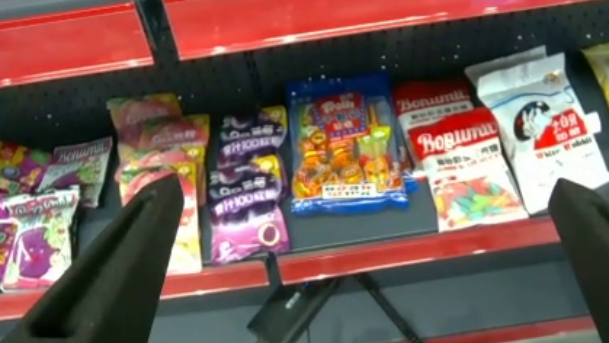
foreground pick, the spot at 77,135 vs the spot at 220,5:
spot at 220,5
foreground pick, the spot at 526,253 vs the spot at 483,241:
spot at 483,241
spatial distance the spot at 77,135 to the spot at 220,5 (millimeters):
618
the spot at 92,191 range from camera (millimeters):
721
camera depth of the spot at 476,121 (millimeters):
651
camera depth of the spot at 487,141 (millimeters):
629
